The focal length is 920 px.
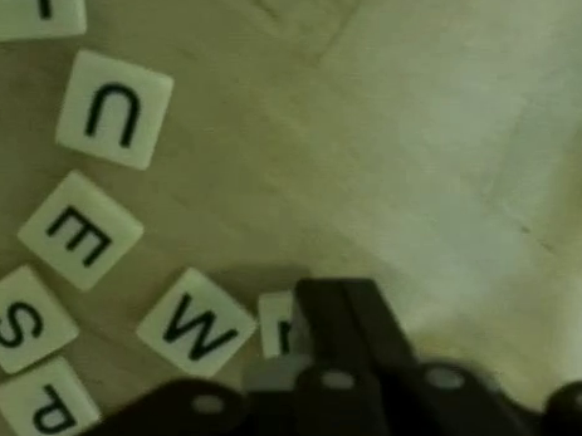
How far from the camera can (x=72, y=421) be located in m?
0.193

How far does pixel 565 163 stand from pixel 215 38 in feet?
0.226

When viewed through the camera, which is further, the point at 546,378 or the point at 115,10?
the point at 546,378

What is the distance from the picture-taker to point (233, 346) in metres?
0.188

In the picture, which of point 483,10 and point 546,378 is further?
point 546,378

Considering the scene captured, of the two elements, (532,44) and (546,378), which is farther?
(546,378)

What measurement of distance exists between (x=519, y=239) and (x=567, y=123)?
0.024 m

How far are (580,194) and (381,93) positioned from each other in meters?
0.042

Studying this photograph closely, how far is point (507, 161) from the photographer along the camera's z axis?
18.0cm

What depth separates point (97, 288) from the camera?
0.612ft

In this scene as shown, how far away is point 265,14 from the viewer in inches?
6.66

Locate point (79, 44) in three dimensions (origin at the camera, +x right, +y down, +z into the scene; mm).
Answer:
(-40, -32, 170)

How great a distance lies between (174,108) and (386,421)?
8.0 cm

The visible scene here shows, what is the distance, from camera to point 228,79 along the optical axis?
0.173 meters

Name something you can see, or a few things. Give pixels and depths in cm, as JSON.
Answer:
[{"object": "letter blocks", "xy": [79, 233], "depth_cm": 17.8}]

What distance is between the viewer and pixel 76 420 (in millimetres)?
193

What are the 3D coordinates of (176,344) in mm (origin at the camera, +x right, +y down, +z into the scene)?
(-24, 26, 186)

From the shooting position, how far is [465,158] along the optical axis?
18.0 cm
